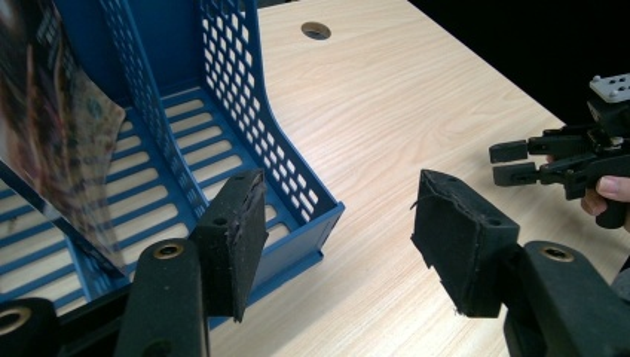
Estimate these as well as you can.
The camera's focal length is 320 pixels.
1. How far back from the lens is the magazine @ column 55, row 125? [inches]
around 8.5 inches
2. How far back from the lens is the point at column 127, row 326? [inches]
around 2.0 inches
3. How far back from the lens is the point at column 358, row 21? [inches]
around 22.3 inches
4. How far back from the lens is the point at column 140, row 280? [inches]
around 2.4 inches
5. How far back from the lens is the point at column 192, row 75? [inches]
around 15.4 inches
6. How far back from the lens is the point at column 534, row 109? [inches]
around 20.6 inches
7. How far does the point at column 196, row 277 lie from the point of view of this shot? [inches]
around 2.4 inches
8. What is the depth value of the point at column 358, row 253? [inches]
around 12.8 inches
